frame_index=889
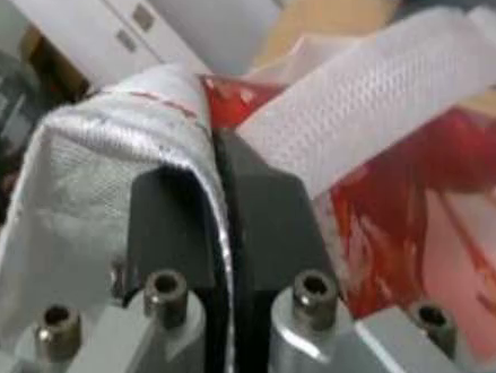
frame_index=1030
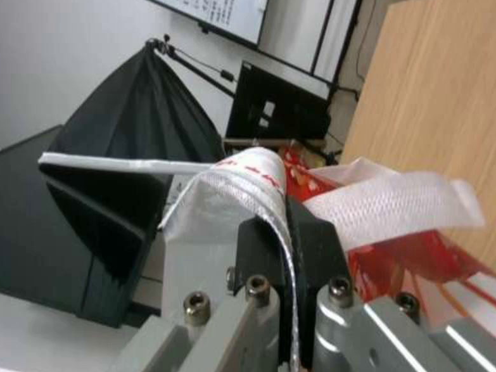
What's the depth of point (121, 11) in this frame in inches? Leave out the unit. 90.4
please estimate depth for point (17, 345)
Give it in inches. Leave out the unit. 30.5
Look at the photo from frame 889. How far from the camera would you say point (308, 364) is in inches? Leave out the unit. 3.5
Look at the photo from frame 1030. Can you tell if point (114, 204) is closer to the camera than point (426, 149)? nope
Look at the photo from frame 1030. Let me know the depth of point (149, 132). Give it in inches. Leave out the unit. 44.8
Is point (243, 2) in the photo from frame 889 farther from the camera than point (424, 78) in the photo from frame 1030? yep
